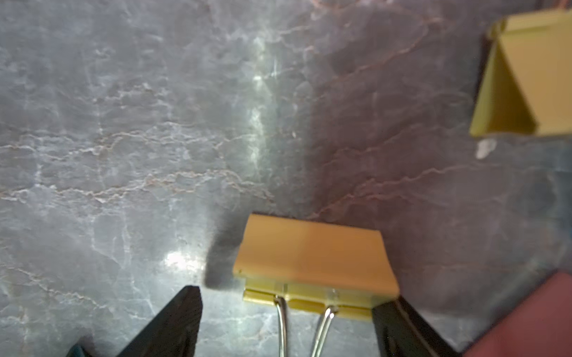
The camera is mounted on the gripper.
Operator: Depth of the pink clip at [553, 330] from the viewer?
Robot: 8.7 cm
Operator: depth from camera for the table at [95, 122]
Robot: 9.3 cm
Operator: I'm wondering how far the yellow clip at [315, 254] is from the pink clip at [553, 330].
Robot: 8.8 cm
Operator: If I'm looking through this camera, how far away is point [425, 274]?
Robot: 9.5 cm
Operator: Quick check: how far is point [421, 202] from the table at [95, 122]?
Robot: 12.9 cm
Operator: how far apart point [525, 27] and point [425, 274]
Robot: 8.0 cm
